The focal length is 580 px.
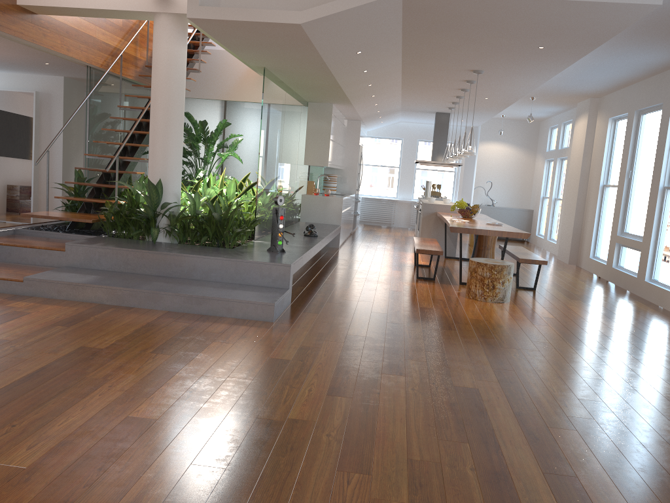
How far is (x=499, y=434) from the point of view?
2814mm

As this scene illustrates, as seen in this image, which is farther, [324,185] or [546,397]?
[324,185]

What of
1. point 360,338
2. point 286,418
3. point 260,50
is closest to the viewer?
point 286,418

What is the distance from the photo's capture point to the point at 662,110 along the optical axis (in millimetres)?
6923

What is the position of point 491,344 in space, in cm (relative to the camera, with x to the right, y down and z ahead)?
(119, 70, 441)

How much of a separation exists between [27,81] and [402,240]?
23.0 ft

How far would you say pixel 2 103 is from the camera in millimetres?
9118

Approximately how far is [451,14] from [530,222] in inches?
360

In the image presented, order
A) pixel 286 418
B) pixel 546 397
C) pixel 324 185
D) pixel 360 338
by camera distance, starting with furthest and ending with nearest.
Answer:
pixel 324 185 → pixel 360 338 → pixel 546 397 → pixel 286 418

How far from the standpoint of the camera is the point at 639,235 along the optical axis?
743 cm

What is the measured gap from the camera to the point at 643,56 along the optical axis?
20.7ft

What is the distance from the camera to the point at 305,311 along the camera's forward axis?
196 inches

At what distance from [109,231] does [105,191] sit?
0.55 metres

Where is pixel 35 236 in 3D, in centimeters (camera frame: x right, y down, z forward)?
(-305, -15, 590)

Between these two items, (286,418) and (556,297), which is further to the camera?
(556,297)

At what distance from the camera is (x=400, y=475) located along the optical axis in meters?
2.35

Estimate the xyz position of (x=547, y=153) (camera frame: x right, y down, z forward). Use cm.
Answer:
(448, -207, 1225)

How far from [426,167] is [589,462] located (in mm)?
12044

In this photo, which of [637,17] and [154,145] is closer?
[637,17]

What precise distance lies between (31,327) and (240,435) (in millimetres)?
2116

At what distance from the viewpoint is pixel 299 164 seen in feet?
29.3

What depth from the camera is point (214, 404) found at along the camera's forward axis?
9.51ft

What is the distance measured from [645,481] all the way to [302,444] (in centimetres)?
147
